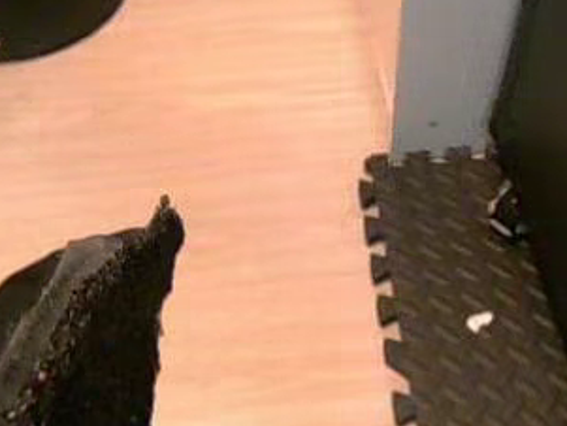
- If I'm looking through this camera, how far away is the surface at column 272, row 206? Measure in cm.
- around 99.8 cm
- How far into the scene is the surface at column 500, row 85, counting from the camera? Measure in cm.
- around 90.0 cm
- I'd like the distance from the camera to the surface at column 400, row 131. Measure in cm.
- around 97.1 cm
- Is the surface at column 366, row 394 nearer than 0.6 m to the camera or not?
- no
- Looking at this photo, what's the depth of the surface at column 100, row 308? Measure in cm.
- around 8.2 cm
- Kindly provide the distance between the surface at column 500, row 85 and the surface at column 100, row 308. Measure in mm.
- around 879 mm
